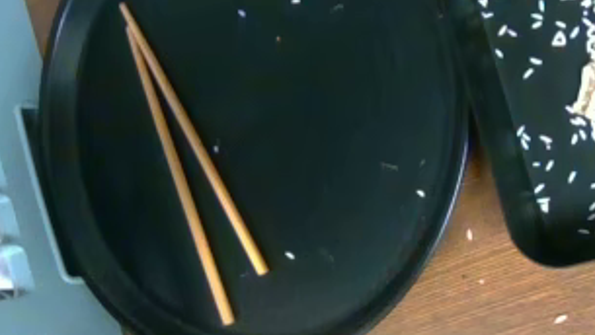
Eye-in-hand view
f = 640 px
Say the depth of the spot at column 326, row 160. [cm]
42.2 centimetres

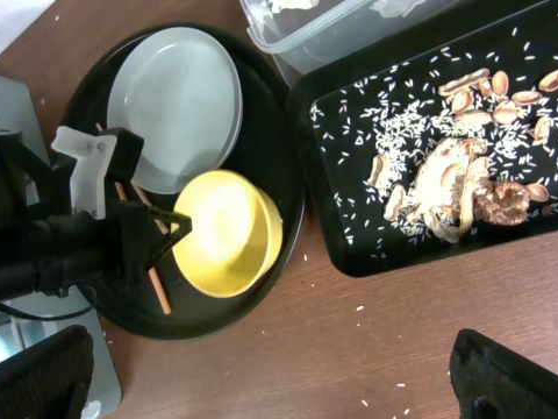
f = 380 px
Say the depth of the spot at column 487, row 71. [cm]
31.8 centimetres

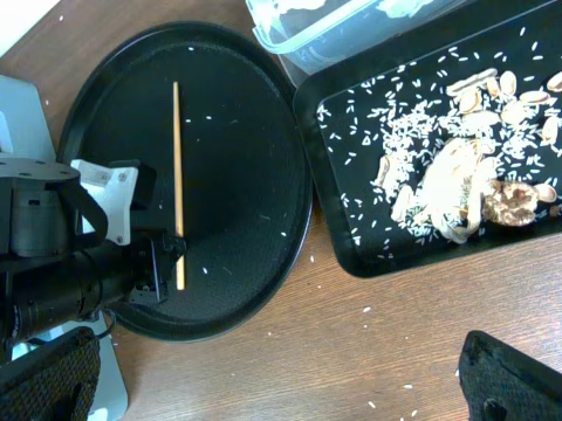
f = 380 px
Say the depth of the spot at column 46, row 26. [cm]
55.2 centimetres

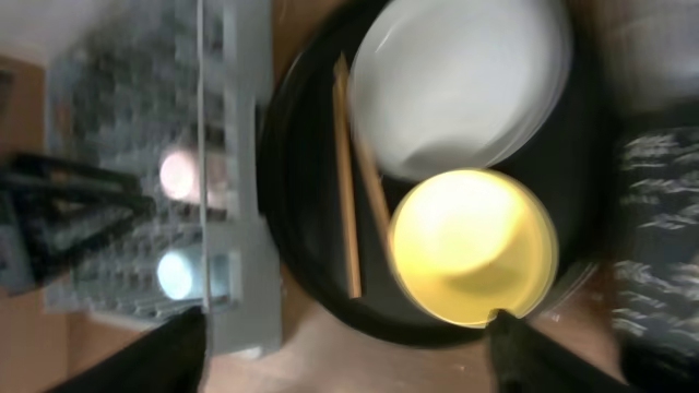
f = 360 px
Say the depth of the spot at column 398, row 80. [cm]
35.9 centimetres

